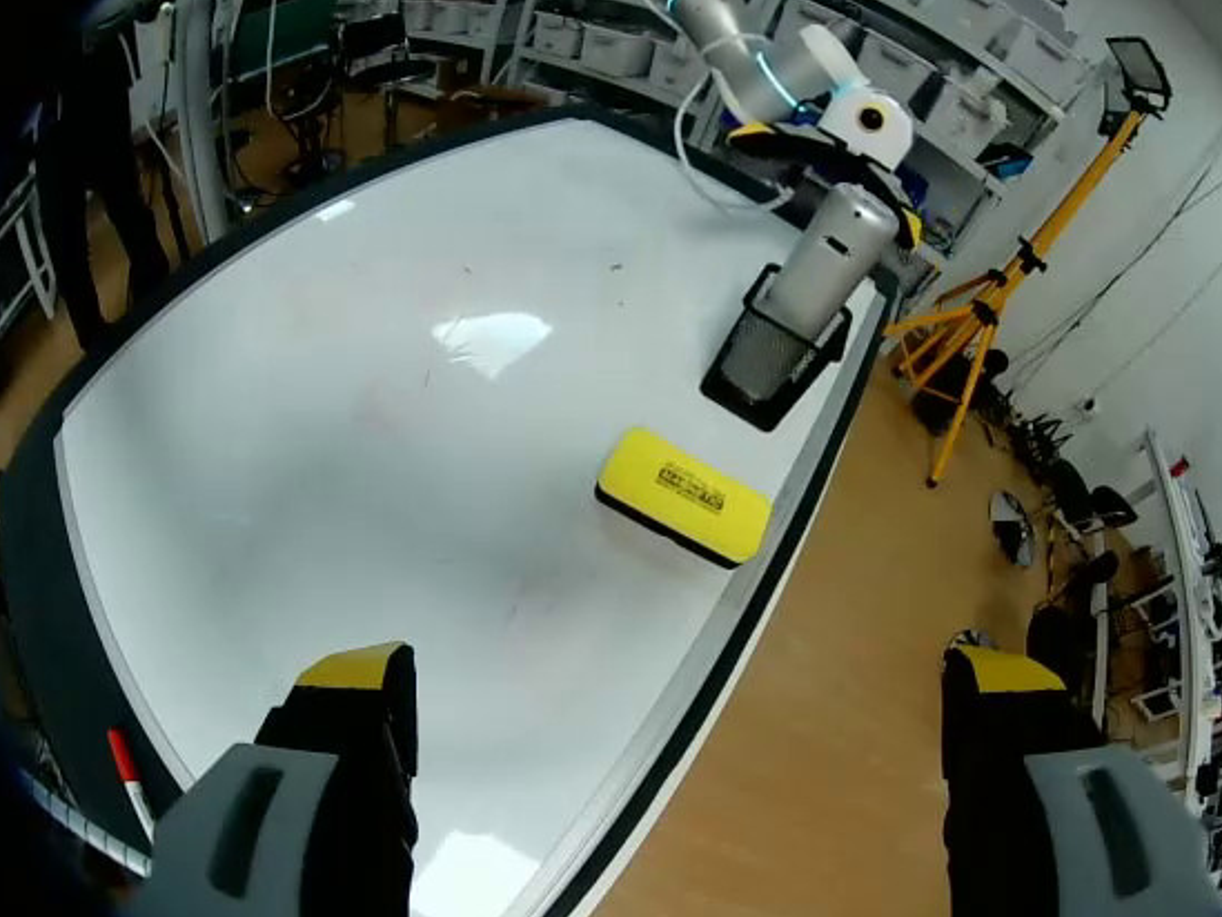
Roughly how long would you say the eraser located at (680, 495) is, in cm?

11.1

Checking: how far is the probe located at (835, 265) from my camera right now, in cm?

28.0

